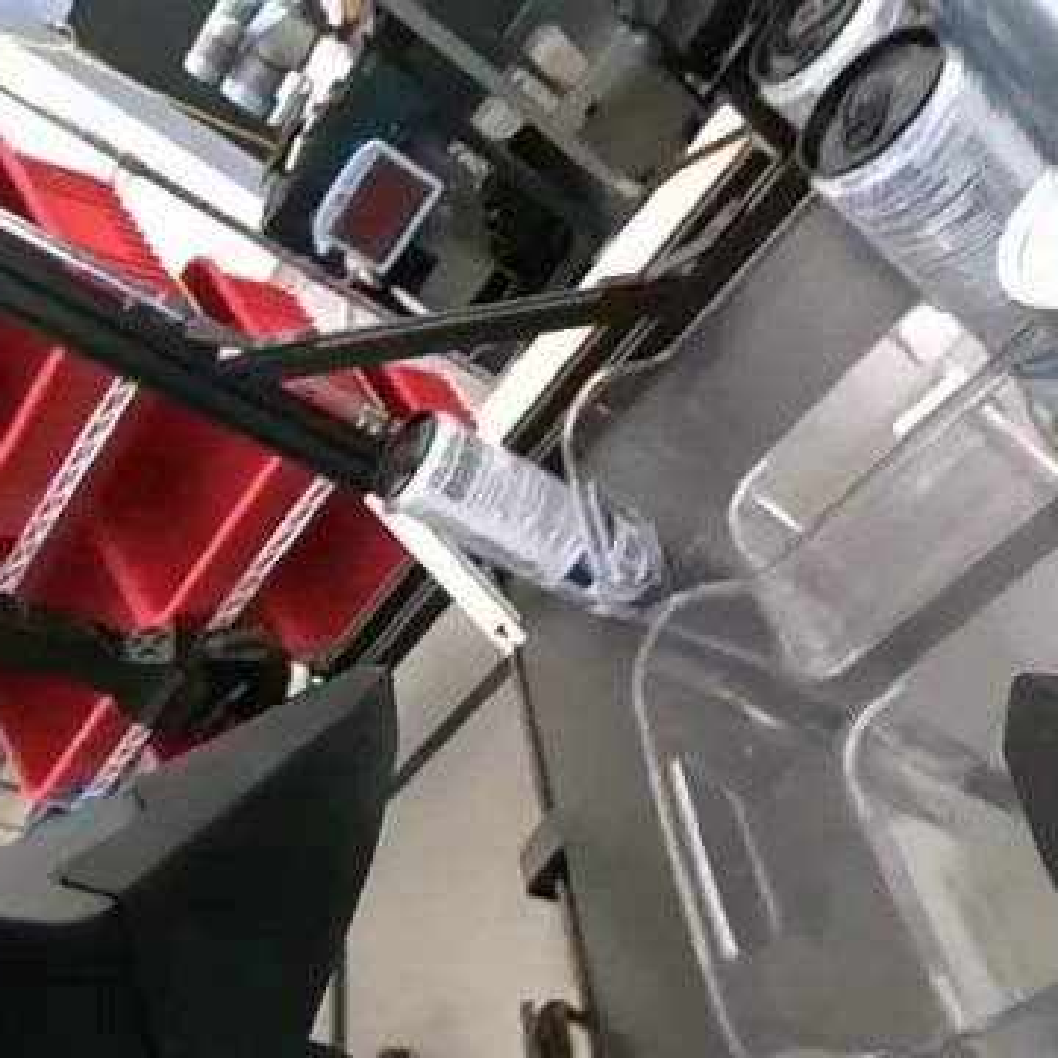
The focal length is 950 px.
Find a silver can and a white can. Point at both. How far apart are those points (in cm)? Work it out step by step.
Silver can: at (921, 160), depth ≈ 27.8 cm
White can: at (465, 486), depth ≈ 48.4 cm
Difference across the image ≈ 18.6 cm
Depth difference = 48.4 - 27.8 = 20.6 cm
Straight-line distance = √(difference across the image² + depth difference²) = √(18.6² + 20.6²) = 27.8 cm
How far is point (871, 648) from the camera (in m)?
0.412
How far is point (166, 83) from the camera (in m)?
3.419
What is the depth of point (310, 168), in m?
2.833
